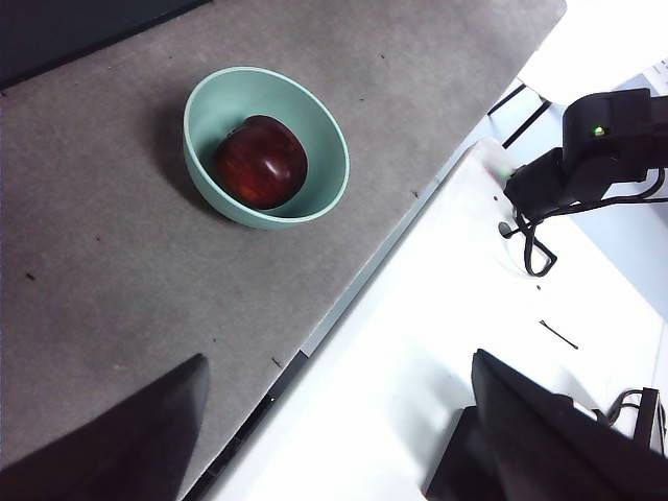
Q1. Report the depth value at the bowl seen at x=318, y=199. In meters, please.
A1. 0.352 meters.

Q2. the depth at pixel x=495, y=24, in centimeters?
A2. 64.6 centimeters.

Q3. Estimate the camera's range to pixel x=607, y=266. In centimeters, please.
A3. 56.7 centimeters.

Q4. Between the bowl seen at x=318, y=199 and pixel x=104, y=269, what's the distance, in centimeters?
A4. 15.0 centimeters.

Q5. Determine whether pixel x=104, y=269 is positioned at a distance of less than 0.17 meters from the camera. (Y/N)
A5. N.

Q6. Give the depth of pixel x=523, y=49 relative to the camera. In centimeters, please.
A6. 66.2 centimeters.

